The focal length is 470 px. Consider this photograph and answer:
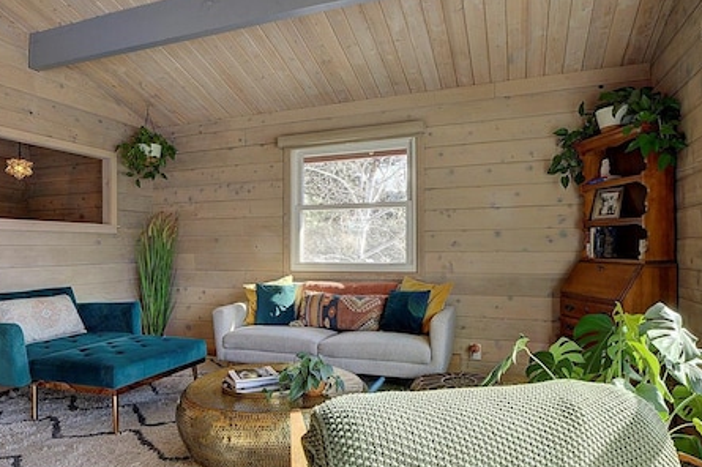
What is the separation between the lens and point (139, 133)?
14.0ft

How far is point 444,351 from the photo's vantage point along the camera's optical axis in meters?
3.17

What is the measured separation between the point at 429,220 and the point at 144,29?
250 cm

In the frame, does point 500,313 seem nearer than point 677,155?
No

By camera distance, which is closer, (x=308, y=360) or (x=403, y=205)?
(x=308, y=360)

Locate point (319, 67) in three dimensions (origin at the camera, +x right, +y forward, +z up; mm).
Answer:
(-252, 3684, 1293)

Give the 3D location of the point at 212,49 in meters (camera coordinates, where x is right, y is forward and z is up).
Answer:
(-1.08, 3.64, 1.42)

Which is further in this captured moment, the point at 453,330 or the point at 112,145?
the point at 112,145

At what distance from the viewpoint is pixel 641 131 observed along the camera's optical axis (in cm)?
271

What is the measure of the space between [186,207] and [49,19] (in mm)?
1875

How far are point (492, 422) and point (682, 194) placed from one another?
2.59 metres

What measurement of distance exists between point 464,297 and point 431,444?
315cm

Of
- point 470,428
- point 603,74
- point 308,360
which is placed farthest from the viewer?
point 603,74

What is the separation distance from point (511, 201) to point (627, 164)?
0.76 metres

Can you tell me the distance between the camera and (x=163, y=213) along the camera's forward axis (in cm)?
466

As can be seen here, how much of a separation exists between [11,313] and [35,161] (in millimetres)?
2461

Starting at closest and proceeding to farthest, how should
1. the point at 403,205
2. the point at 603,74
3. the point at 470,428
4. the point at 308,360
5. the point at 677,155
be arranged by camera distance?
1. the point at 470,428
2. the point at 308,360
3. the point at 677,155
4. the point at 603,74
5. the point at 403,205

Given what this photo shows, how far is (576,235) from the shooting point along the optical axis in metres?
3.45

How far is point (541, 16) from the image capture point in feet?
9.87

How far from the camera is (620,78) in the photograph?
3.35 m

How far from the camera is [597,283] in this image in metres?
3.00

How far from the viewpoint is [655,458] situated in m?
0.78

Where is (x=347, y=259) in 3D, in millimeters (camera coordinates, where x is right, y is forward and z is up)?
(-34, 4154, -235)
